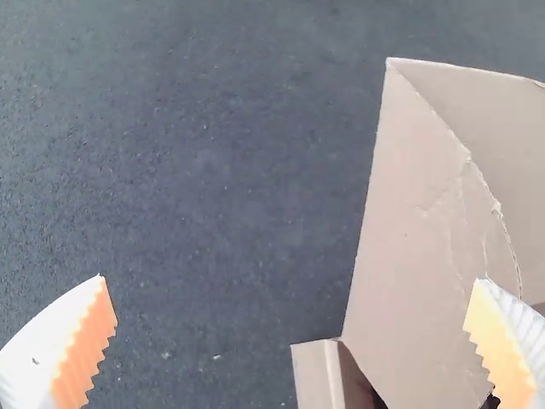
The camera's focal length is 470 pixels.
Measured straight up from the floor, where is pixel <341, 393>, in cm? 8.9 cm.
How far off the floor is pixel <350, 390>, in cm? 8.7 cm.
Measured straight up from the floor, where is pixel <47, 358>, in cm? 19.5 cm.
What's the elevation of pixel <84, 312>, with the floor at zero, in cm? 18.0 cm.
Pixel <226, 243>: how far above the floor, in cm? 0.0 cm.
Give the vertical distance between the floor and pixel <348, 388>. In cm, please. 8.7 cm.
